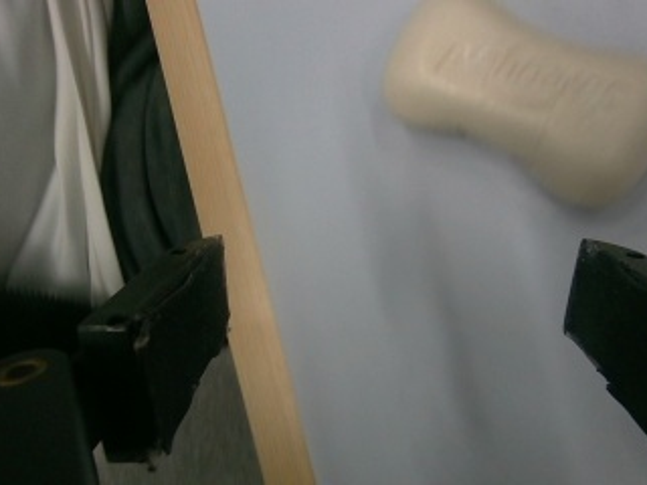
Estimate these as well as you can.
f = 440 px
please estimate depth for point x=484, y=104 14.2 centimetres.
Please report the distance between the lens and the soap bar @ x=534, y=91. 13.5 centimetres.
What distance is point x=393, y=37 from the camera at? 17.3 centimetres.
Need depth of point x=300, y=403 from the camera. 18.6 centimetres.
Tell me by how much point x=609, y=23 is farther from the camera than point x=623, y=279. 7.6 centimetres.
